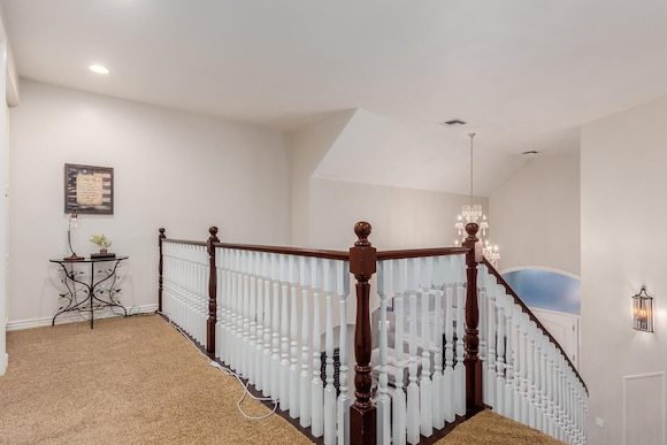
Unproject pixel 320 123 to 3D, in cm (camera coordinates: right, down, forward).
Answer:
(-18, -136, 511)

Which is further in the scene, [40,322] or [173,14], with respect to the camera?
[40,322]

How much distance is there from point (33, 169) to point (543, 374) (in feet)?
16.9

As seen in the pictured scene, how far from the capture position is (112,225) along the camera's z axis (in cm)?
425

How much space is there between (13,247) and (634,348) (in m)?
6.86

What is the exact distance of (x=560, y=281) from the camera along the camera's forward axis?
7.21m

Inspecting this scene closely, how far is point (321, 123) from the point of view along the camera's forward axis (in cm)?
509

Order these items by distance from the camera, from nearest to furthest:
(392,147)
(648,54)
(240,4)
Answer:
(240,4) → (648,54) → (392,147)

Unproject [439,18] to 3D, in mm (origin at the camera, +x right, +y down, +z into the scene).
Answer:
(762, -1455, 2662)

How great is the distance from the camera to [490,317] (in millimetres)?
2378

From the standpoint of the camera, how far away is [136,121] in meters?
4.44

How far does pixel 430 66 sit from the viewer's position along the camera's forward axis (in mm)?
3391

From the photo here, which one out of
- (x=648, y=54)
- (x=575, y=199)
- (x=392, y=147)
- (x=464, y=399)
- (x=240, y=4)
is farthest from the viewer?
(x=575, y=199)

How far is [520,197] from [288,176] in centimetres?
485

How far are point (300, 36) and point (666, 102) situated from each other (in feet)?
13.0

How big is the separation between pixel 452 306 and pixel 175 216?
3712 millimetres

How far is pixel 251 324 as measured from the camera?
2.43 metres

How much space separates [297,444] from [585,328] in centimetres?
469

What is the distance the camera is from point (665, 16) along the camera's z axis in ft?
8.55

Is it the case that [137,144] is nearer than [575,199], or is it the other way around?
[137,144]

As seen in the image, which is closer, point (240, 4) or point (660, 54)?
point (240, 4)

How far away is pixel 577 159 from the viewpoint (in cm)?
663

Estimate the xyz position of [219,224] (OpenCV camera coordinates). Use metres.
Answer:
(-1.57, 0.03, 5.04)
